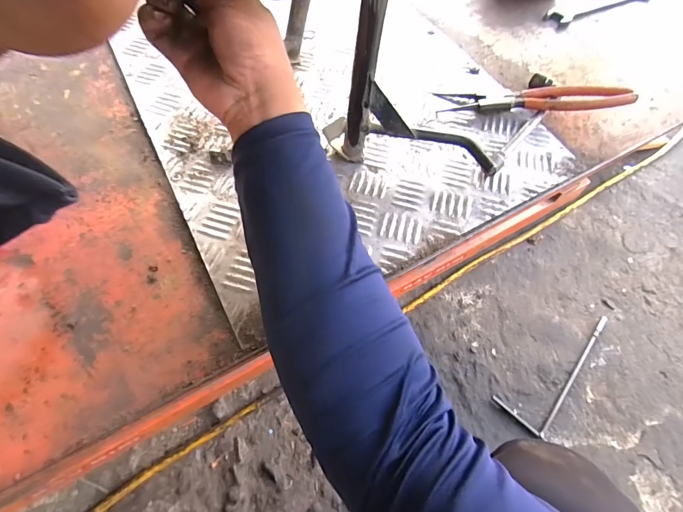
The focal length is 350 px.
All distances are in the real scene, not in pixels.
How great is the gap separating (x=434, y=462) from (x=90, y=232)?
1.141ft

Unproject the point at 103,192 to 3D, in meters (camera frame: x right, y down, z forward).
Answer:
(-0.237, -0.064, 0.361)

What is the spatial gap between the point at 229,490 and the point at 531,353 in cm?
59.8

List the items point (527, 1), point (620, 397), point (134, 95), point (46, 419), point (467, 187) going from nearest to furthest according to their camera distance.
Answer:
point (46, 419), point (467, 187), point (134, 95), point (527, 1), point (620, 397)

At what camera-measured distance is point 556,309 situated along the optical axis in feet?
2.411

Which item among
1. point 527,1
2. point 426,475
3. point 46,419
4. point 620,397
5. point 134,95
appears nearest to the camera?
point 426,475

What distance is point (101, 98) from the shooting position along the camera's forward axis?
421 millimetres

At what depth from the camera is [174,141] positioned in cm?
38.8

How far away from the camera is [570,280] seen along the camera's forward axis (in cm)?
76.4

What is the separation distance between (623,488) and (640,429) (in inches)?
4.31

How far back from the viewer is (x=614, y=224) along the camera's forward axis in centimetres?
82.7

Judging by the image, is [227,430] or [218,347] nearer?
[218,347]

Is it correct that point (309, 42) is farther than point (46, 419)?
Yes

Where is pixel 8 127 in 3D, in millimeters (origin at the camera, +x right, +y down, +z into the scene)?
(-365, -141, 400)

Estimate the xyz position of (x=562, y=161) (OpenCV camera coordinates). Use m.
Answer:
(0.243, -0.104, 0.380)

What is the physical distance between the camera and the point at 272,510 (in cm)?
58.8

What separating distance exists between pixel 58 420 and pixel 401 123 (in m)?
0.373

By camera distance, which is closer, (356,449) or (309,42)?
(356,449)

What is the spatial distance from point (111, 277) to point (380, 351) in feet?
0.817

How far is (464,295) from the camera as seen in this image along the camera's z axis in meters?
0.743

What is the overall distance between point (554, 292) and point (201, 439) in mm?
750

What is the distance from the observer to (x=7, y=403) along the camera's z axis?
0.273 m

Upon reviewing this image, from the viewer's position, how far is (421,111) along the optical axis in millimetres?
413
